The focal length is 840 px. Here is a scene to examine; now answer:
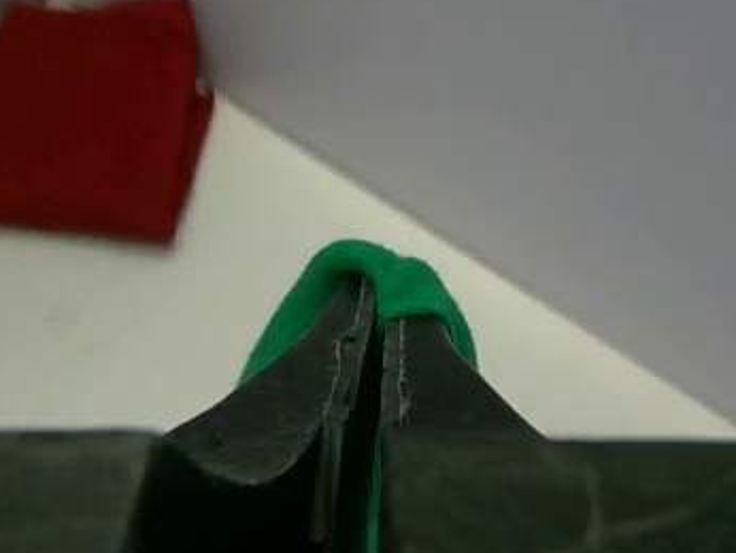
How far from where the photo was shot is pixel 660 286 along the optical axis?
641 millimetres

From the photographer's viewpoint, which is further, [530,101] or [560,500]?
[530,101]

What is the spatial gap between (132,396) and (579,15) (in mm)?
402

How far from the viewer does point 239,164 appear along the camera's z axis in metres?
0.742

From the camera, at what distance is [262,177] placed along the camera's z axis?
741 millimetres

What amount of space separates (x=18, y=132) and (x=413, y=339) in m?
0.653

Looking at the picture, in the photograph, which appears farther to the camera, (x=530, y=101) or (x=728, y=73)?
(x=530, y=101)

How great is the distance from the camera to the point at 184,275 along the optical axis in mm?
671

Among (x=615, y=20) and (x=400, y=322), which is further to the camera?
(x=615, y=20)

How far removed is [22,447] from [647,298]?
66.6cm

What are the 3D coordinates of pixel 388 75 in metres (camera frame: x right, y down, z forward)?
(0.016, -0.158, 0.645)

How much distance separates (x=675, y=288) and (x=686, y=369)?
0.297ft

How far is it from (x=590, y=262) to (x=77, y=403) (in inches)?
15.58

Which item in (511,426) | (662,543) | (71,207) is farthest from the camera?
(71,207)

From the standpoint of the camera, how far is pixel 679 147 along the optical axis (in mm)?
544

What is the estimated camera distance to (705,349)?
2.171 feet

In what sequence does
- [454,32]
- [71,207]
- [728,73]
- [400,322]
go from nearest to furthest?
[400,322] → [728,73] → [454,32] → [71,207]

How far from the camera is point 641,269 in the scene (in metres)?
0.639

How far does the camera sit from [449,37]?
58.6cm

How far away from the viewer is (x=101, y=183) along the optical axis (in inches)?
26.16

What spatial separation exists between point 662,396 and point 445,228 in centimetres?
23.1

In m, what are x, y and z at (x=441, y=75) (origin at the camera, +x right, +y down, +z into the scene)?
(0.055, -0.151, 0.615)

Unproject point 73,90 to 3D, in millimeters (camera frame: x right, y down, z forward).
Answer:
(-249, -158, 707)
